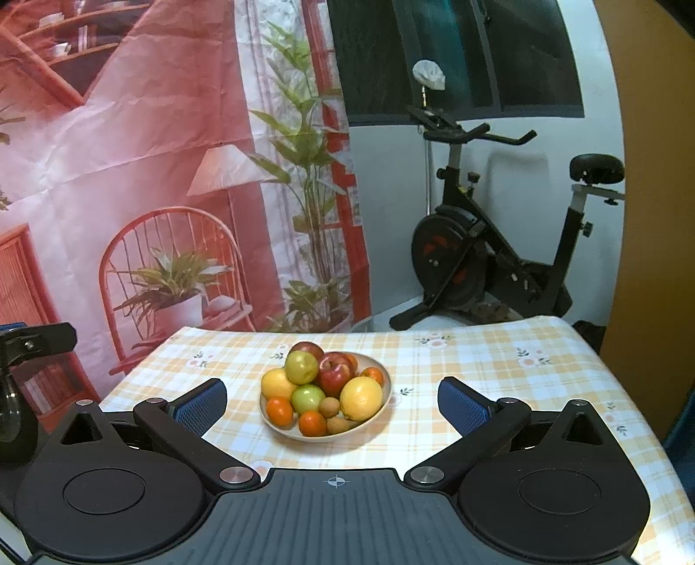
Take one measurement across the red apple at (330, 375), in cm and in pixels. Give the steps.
Real size ≈ 5.6 cm
Endpoints: (322, 388), (345, 356)
Size in pixels = √((345 - 322)² + (388 - 356)²) = 39 px
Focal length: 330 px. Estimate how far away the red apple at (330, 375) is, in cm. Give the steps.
Distance = focal length × real size / size in pixels = 330 × 5.6 / 39 = 47.4 cm
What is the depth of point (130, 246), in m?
0.68
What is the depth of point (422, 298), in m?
1.77
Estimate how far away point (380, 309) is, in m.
1.74
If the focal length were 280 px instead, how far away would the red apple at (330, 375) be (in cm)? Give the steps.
Distance = focal length × real size / size in pixels = 280 × 5.6 / 39 = 40.2 cm
